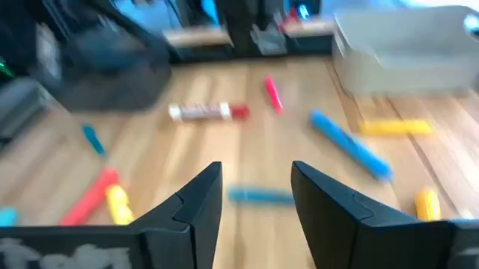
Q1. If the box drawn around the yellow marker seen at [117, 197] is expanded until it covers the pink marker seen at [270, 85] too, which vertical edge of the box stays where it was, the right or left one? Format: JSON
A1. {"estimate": "left"}

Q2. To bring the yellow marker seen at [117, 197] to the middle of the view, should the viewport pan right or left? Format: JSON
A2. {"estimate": "left"}

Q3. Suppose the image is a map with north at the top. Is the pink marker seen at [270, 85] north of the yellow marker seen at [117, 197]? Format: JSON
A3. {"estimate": "yes"}

